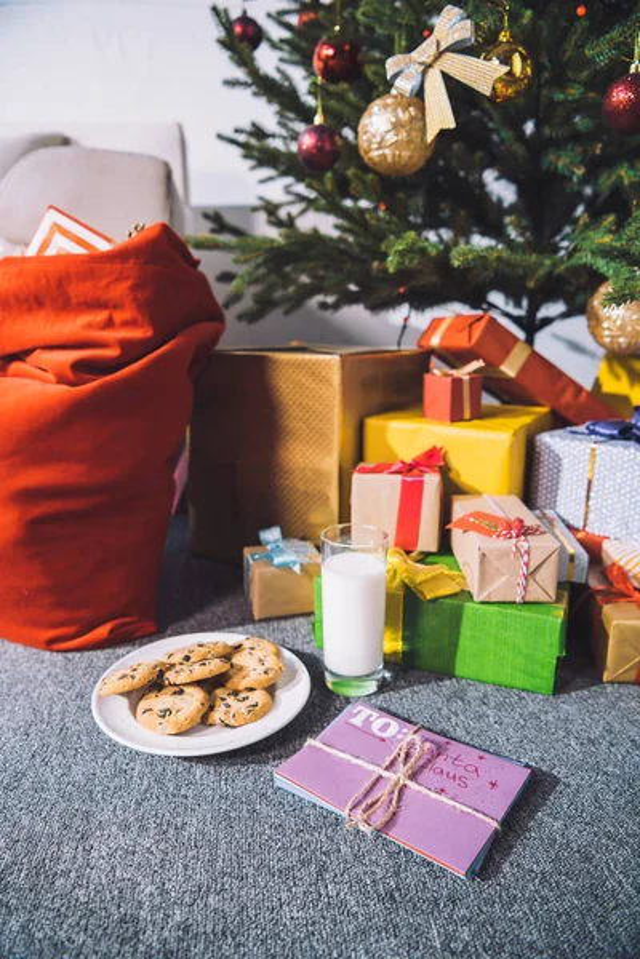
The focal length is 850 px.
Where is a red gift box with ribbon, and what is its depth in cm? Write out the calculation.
Position in the image: (511, 366)
Endpoints: (431, 322), (615, 416)
Apparent size = √((615 - 431)² + (416 - 322)²) = 207 px
True size ≈ 28.4 cm
Distance = focal length · true size / apparent size = 850 · 28.4 / 207 = 116.6 cm
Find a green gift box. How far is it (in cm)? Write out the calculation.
Position in the image: (480, 635)
Endpoints: (317, 612), (564, 648)
Apparent size = √((564 - 317)² + (648 - 612)²) = 250 px
True size ≈ 25.9 cm
Distance = focal length · true size / apparent size = 850 · 25.9 / 250 = 88.1 cm
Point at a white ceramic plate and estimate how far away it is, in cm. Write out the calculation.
Position in the image: (200, 734)
Endpoints: (93, 715), (308, 697)
Apparent size = √((308 - 93)² + (715 - 697)²) = 216 px
True size ≈ 19.8 cm
Distance = focal length · true size / apparent size = 850 · 19.8 / 216 = 77.9 cm
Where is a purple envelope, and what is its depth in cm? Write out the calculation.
Position in the image: (426, 791)
Endpoints: (301, 750), (506, 814)
Apparent size = √((506 - 301)² + (814 - 750)²) = 215 px
True size ≈ 18.4 cm
Distance = focal length · true size / apparent size = 850 · 18.4 / 215 = 72.7 cm
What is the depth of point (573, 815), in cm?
71.2
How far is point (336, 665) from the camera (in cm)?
86.8
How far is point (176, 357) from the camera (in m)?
0.977
